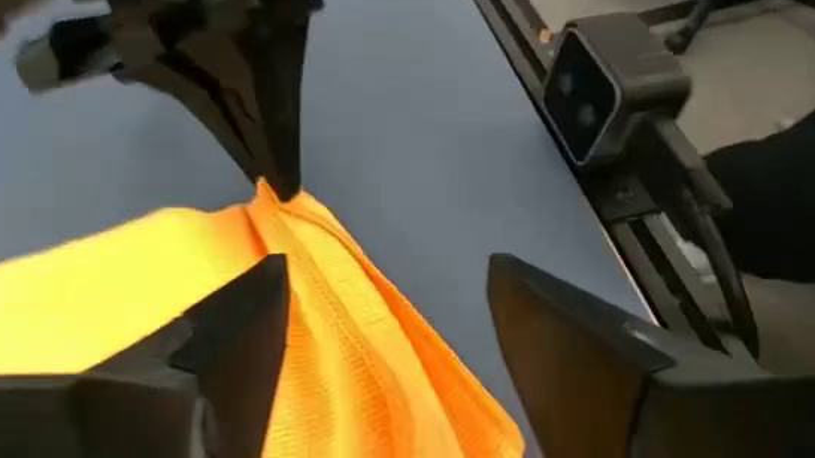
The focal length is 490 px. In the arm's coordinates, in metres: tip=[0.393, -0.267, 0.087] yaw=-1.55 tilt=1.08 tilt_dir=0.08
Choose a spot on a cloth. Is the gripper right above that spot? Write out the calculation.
Cloth: at (379, 396)
Going straight down, the gripper lands at: (397, 392)
Offset right in the image ≈ -0.006 m
Offset up in the image ≈ 0.000 m
Image right, in the arm's axes = (cos(yaw), sin(yaw)) = (cos(-1.55), sin(-1.55)) = (0.021, -1.000)
Image up, in the arm's axes = (-sin(yaw), cos(yaw)) = (1.000, 0.021)
Move = offset right × image right + offset up × image up = -0.006 × (0.021, -1.000) + 0.000 × (1.000, 0.021) = (0.000, 0.006) m
New position = tip + move = (0.393, -0.267) + (0.000, 0.006) = (0.393, -0.261) m
Distance to move = √(0.000² + 0.006²) = 0.006 m
Lined up (within 0.02 m)? 0.006 < 0.02, so yes
